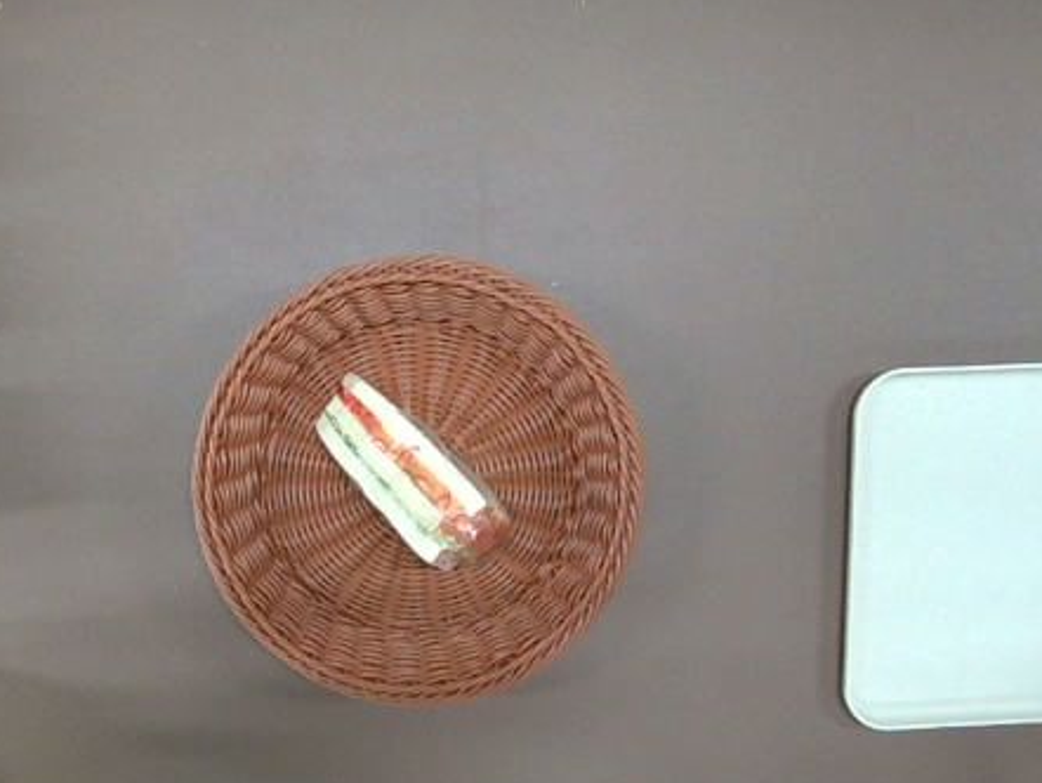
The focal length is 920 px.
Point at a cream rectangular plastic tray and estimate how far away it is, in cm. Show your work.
Position in the image: (1000, 574)
Edges: (999, 366), (999, 722)
Apparent span = 722 - 366 = 356 px
Actual span ~ 25.5 cm
Distance = focal length * actual span / apparent span = 920 * 25.5 / 356 = 65.9 cm
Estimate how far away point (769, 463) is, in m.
0.629
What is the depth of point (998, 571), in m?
0.641
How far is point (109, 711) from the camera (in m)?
0.646
